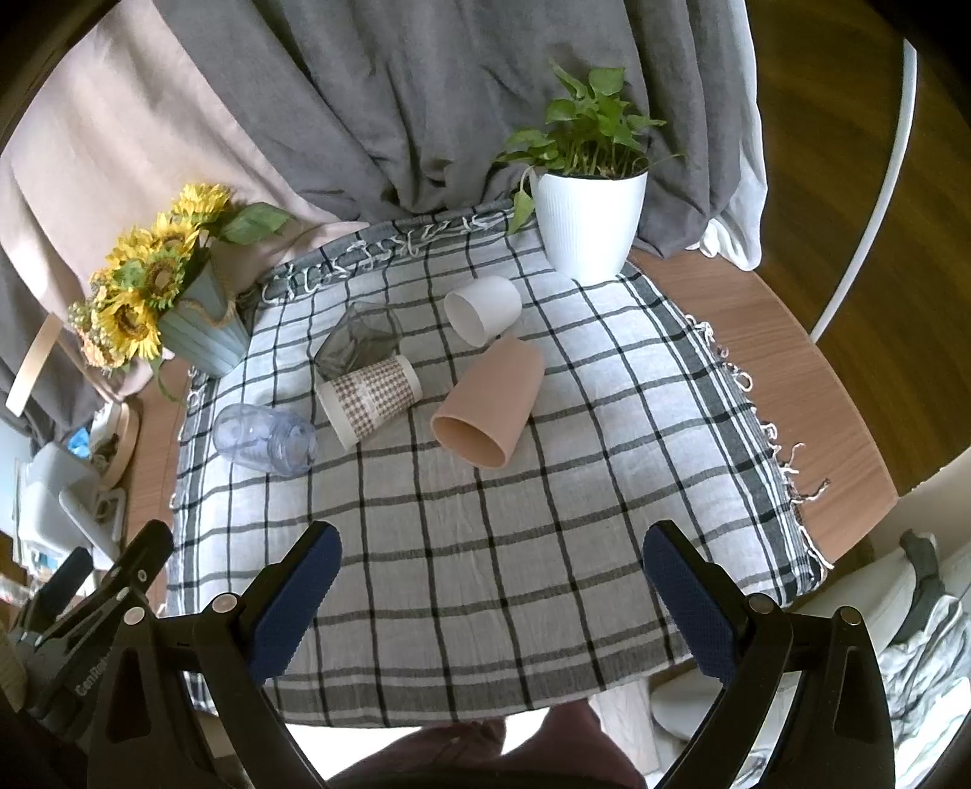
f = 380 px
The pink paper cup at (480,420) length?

About 12.3 centimeters.

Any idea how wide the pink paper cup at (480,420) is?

It's about 6.7 centimeters across.

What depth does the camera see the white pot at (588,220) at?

36.8 centimeters, roughly.

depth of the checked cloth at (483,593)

Looks like 28.6 centimeters.

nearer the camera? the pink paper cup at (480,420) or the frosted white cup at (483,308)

The pink paper cup is closer to the camera.

